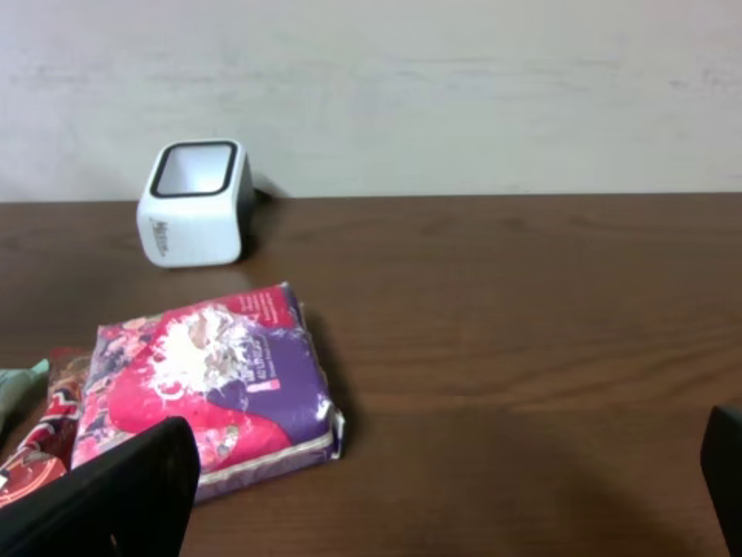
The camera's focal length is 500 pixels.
Would the pink-and-purple packet at x=209, y=362 mostly fit inside a crop of the image's left half?
Answer: yes
Is the horizontal gap from the small white box at x=195, y=201 to the right edge bigger than half the image width?
Answer: yes
Does the small white box at x=195, y=201 come before or after the image centre in a left-to-right scan?
Answer: before
